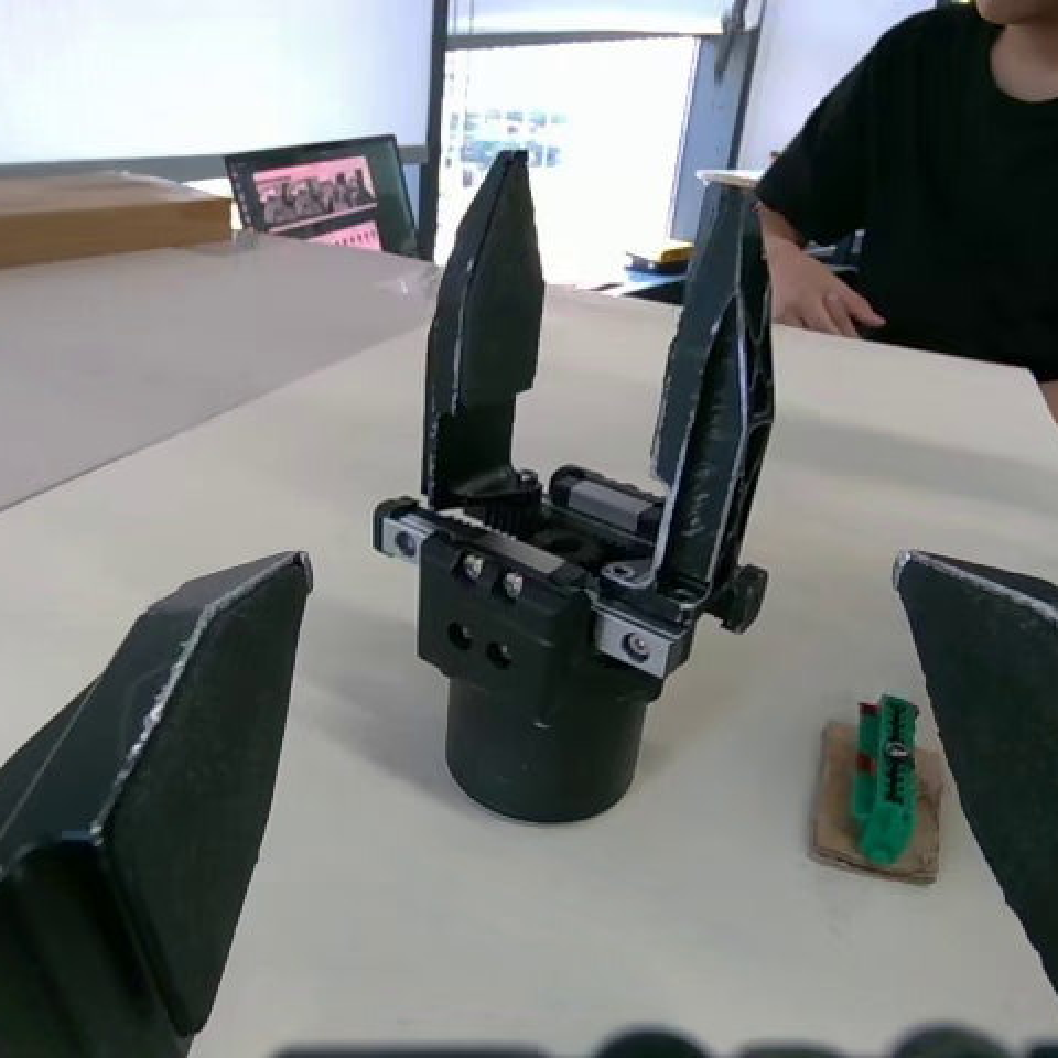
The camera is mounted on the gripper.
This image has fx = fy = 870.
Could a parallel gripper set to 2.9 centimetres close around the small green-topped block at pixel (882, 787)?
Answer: Yep
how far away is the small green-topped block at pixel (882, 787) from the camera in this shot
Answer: Relative to the camera, the small green-topped block at pixel (882, 787) sits at a depth of 19.5 centimetres.
